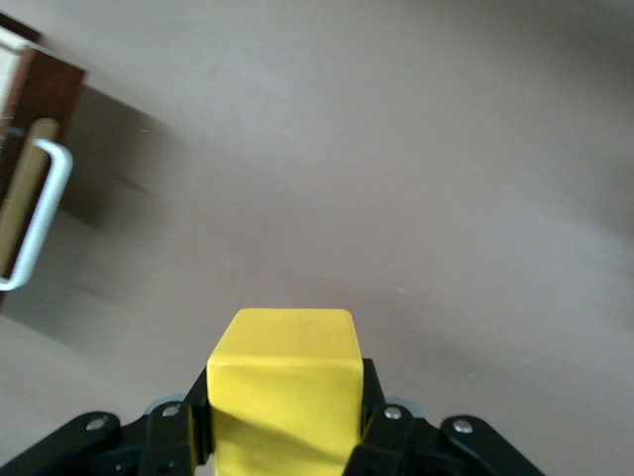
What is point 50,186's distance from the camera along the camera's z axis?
0.385 meters

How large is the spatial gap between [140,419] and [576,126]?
0.548 meters

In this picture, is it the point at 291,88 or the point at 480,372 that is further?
the point at 480,372

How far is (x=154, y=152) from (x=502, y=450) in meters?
0.530

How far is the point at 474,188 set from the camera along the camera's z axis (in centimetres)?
48.9

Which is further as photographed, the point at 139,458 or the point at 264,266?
the point at 264,266

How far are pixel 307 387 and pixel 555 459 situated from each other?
0.593m

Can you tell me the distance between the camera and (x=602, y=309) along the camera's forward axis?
19.59 inches

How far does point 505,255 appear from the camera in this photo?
19.61 inches

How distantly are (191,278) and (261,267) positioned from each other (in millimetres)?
101

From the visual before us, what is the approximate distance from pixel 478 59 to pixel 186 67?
37.1 cm

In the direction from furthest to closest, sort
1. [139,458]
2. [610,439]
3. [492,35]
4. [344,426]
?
1. [610,439]
2. [492,35]
3. [344,426]
4. [139,458]

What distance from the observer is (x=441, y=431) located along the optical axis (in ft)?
0.360

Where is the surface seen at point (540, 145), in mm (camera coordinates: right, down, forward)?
(276, -118, 475)

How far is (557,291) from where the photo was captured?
499mm

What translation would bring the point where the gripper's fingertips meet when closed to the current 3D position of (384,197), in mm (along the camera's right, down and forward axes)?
(96, -114, 337)

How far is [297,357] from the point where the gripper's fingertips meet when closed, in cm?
4.8

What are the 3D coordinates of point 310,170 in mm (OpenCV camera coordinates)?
(-12, -91, 503)

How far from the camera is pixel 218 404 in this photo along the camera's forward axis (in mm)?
122

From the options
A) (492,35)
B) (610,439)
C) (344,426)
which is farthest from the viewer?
(610,439)

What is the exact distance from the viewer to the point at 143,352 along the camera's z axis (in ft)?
1.842

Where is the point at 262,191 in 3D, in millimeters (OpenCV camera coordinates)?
(-77, -64, 512)

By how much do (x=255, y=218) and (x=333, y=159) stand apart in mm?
131

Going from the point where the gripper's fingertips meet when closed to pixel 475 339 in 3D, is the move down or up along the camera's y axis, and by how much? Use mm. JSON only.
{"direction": "down", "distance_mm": 76}

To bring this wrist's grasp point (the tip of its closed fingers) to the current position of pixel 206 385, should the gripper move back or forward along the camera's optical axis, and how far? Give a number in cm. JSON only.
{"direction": "back", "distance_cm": 3.1}

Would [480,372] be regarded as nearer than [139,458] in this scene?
No

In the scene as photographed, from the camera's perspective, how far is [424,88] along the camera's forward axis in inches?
18.78
